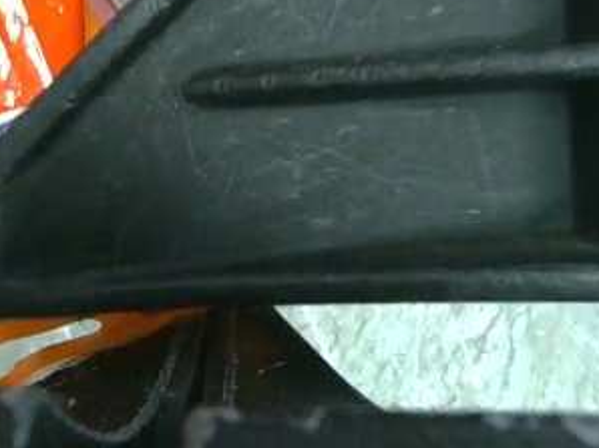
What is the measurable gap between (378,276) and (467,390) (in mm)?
325

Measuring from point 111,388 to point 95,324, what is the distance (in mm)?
23

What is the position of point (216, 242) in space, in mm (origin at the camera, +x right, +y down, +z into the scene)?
(-9, 2, 88)

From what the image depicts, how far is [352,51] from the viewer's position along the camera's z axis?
88 millimetres

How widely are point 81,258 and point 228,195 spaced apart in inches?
0.69

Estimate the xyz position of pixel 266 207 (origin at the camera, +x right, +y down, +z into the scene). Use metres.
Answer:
(-0.004, -0.002, 0.089)

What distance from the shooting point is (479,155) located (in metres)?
0.092

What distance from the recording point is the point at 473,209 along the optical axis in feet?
0.303

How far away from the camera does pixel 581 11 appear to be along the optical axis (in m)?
0.089

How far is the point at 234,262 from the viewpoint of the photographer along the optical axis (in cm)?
8.8

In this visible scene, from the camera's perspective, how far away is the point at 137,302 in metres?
0.086

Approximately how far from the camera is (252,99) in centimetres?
8.7

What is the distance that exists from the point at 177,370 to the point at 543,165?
1.89 inches

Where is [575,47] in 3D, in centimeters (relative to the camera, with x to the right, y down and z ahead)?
(3.0, -1.9, 8.5)

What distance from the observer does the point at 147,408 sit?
0.072 m

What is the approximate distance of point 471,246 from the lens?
0.296 feet

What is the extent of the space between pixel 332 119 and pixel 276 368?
0.028 m

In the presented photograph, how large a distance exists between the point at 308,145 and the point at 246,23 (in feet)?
0.050
